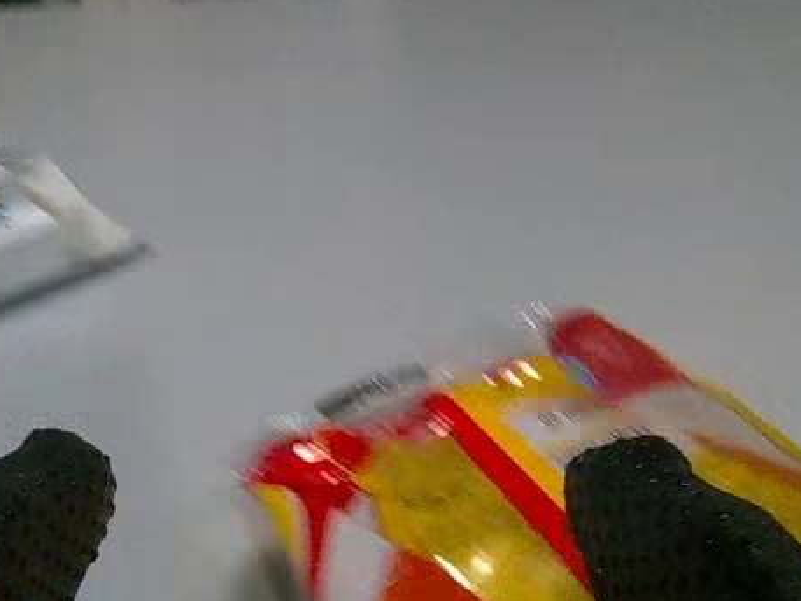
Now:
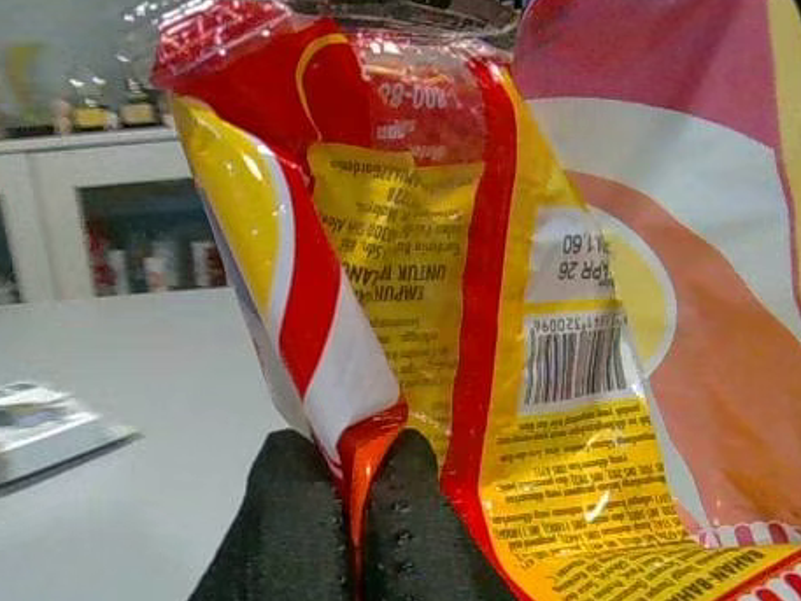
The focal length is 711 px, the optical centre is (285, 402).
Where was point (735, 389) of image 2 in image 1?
out of view
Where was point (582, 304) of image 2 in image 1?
out of view
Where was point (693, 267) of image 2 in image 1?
out of view
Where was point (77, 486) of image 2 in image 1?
[10, 351]
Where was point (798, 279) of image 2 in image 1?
out of view
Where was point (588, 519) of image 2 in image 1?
out of view
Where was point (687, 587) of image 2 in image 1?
out of view
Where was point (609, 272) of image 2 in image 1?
out of view
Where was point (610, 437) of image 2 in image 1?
out of view
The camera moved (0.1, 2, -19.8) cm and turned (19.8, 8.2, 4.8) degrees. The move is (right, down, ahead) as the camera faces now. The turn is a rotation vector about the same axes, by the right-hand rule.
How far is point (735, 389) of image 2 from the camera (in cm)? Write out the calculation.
In image 1: out of view, so can't triangulate
Depth by eye ≈ 14.2 cm
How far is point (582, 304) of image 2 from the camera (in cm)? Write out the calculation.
In image 1: out of view, so can't triangulate
Depth by eye ≈ 13.6 cm
